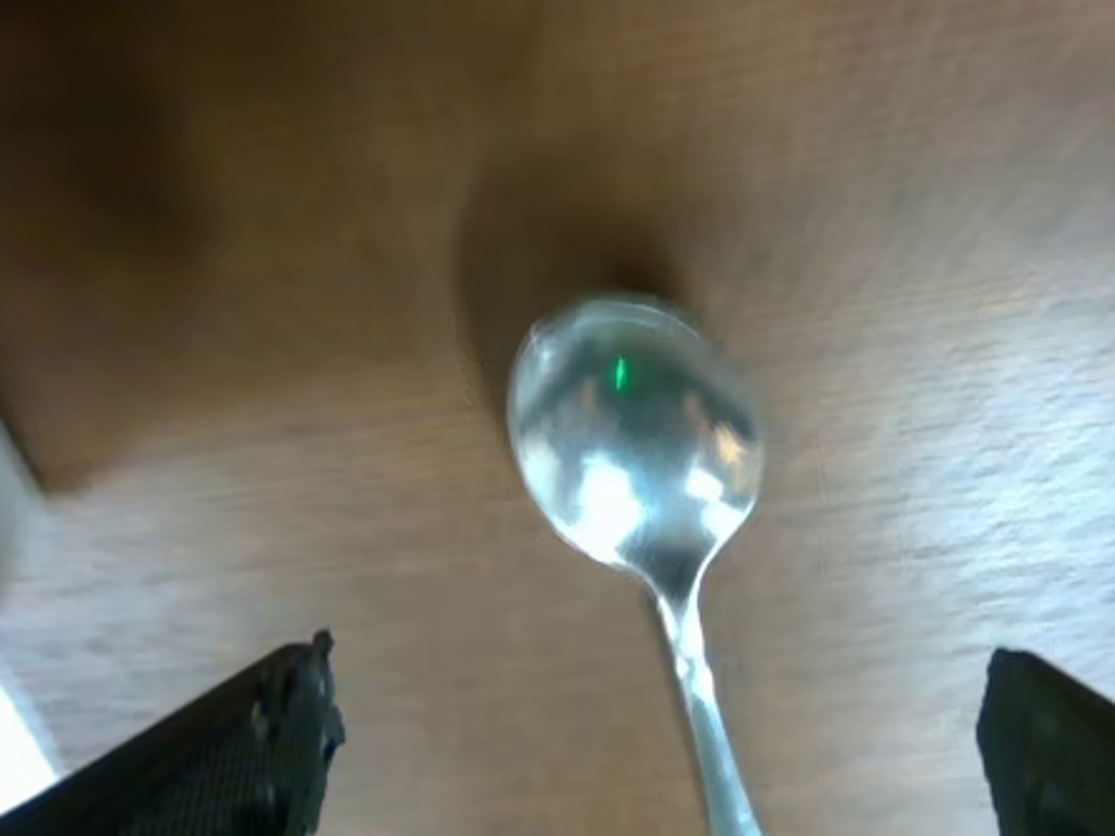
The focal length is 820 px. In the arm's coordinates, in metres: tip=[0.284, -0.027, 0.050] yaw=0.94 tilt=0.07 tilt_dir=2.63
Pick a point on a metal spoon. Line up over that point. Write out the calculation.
Metal spoon: pixel (633, 414)
Going straight down, the gripper lands at: (652, 509)
Offset right in the image ≈ -0.003 m
Offset up in the image ≈ 0.015 m
Image right, in the arm's axes = (cos(yaw), sin(yaw)) = (cos(0.94), sin(0.94)) = (0.590, 0.808)
Image up, in the arm's axes = (-sin(yaw), cos(yaw)) = (-0.808, 0.590)
Move = offset right × image right + offset up × image up = -0.003 × (0.590, 0.808) + 0.015 × (-0.808, 0.590) = (-0.014, 0.006) m
Target = tip + move = (0.284, -0.027) + (-0.014, 0.006) = (0.270, -0.021) m
Length of the move = √((-0.014)² + 0.006²) = 0.015 m
Already lined up (within 0.02 m)? 0.015 < 0.02, so yes
